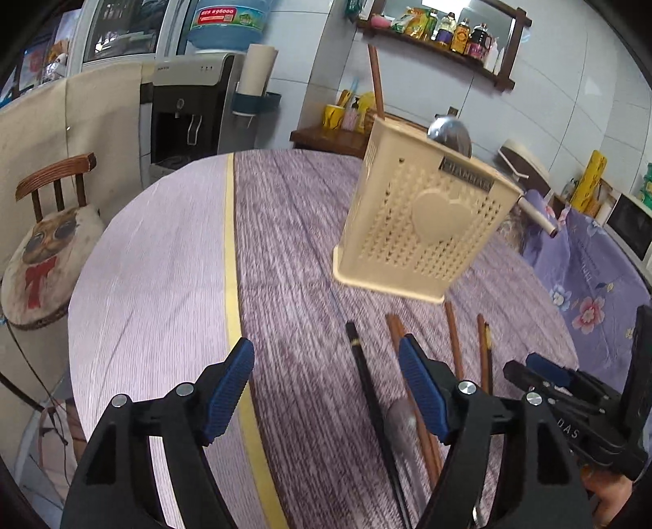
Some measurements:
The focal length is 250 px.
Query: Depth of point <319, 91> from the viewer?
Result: 79.4 cm, roughly.
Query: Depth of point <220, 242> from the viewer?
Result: 24.4 cm, roughly.
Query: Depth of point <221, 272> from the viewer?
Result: 21.6 cm, roughly.
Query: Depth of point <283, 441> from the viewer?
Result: 12.8 cm, roughly.
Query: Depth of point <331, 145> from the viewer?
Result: 74.2 cm, roughly.
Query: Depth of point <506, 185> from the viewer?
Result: 15.9 cm, roughly.
